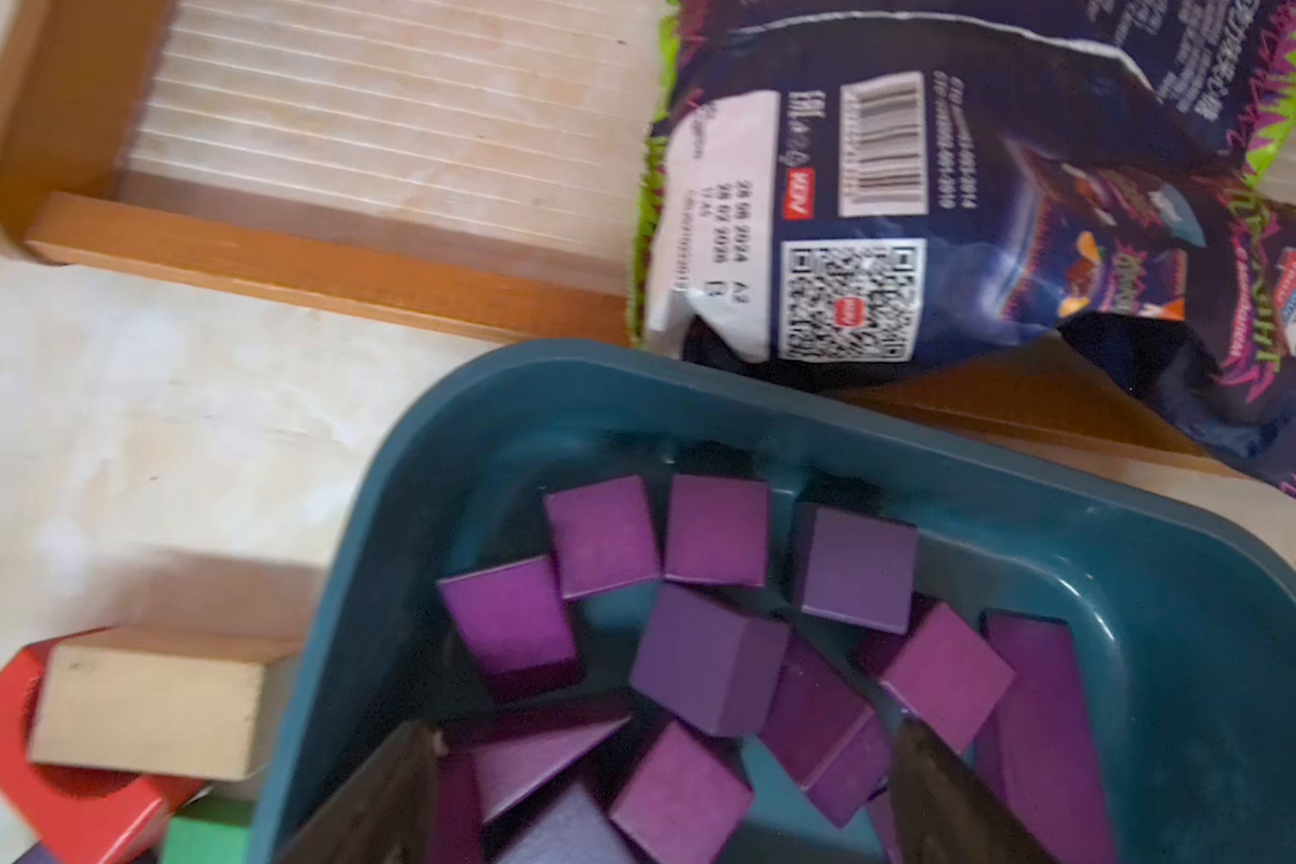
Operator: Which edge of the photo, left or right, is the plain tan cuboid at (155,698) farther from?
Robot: right
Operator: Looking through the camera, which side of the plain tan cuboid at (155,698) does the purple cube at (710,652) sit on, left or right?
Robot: right
